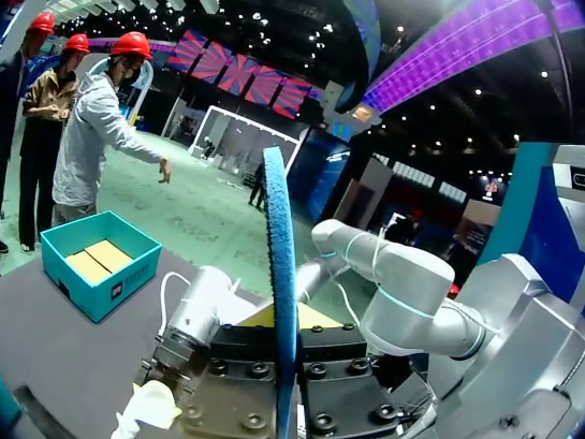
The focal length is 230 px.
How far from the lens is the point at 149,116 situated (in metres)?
5.76

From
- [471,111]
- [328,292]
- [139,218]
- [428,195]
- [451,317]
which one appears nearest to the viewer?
[451,317]

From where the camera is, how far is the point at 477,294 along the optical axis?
0.38 meters

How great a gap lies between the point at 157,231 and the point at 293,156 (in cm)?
486.8

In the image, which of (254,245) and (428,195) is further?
(428,195)

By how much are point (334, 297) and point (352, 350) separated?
3160 millimetres

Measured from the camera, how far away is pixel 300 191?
6758 mm

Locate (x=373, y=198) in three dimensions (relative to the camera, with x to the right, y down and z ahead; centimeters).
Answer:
(220.0, -59.2, 594.2)

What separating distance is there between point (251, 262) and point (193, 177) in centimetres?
353.6

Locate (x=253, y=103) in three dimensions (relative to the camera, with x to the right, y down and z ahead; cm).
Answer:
(-120.0, -354.0, 624.5)

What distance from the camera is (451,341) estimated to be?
30.4cm

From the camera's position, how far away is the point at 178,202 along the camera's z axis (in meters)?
3.61

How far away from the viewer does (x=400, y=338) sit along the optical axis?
29.7cm

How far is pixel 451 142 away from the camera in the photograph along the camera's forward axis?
16.489ft

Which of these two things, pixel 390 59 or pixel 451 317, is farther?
pixel 390 59

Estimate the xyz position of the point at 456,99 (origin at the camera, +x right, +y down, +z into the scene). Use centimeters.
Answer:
(366.4, -273.0, 357.1)

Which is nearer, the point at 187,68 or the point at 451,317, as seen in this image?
the point at 451,317

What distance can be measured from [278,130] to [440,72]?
4.75 metres

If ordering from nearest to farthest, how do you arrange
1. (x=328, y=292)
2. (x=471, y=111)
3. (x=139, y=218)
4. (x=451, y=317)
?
(x=451, y=317) < (x=139, y=218) < (x=328, y=292) < (x=471, y=111)

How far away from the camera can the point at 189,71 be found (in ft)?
18.14

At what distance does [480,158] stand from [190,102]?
8894 millimetres

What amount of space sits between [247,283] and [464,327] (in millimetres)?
2408

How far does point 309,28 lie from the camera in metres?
3.90
